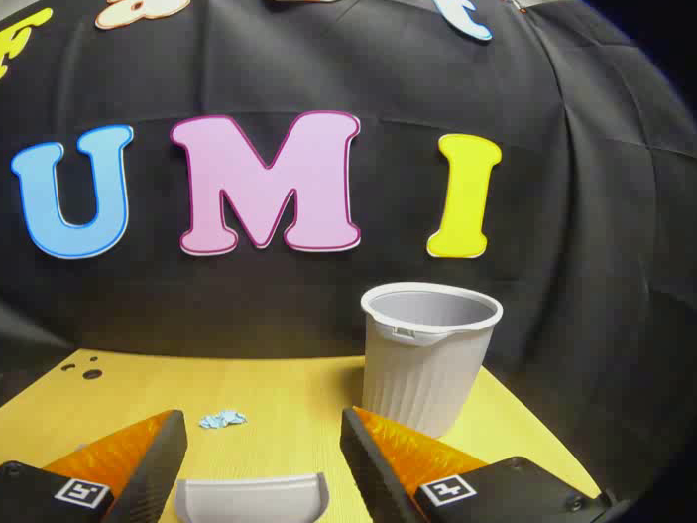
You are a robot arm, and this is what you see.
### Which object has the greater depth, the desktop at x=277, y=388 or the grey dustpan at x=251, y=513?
desktop

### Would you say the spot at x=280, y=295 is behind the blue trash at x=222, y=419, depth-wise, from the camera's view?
Yes.

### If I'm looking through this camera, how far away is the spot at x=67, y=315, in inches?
20.2

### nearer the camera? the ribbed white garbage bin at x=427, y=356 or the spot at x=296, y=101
ribbed white garbage bin at x=427, y=356

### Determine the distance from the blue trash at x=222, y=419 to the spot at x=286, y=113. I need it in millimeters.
621

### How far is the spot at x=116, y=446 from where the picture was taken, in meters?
0.076

